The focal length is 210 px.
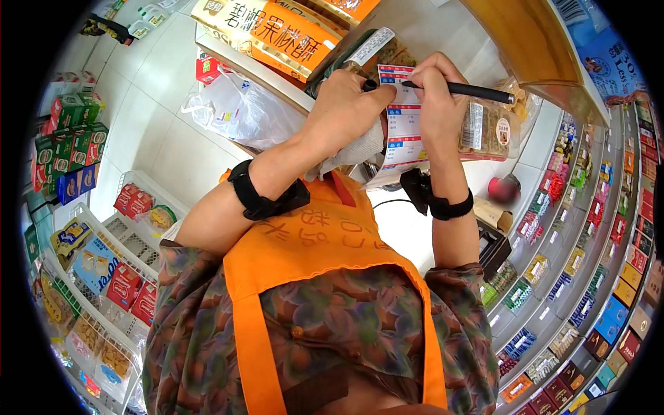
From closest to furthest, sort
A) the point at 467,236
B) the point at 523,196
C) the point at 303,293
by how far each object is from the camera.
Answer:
the point at 303,293 < the point at 467,236 < the point at 523,196

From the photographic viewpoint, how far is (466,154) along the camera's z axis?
31.4 cm

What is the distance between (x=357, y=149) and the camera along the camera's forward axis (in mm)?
213

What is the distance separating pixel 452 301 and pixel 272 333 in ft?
0.76

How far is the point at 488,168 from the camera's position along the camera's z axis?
1544 mm

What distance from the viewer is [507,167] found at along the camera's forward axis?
157.2cm

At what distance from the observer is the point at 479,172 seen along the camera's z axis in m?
1.54

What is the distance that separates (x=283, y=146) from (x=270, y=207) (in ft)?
0.23

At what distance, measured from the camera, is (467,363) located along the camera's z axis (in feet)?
0.51

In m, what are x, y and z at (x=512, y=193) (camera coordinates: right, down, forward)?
(1.349, -0.160, 1.348)

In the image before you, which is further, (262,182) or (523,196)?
(523,196)

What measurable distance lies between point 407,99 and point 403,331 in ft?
0.82

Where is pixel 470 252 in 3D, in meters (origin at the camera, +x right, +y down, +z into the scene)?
(0.179, 0.057, 0.266)

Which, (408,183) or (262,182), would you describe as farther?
(408,183)

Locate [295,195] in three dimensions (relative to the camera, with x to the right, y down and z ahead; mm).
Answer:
(-61, -20, 249)

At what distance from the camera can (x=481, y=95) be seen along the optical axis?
0.454 ft

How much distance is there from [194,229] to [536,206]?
6.717 ft

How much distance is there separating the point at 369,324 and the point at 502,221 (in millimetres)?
1737

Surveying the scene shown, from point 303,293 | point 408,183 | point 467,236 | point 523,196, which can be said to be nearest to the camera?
point 303,293

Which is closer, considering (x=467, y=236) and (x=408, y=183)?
(x=467, y=236)

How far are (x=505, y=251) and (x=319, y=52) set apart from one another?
5.639 feet

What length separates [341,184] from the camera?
38.7cm

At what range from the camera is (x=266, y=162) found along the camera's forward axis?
0.18 meters
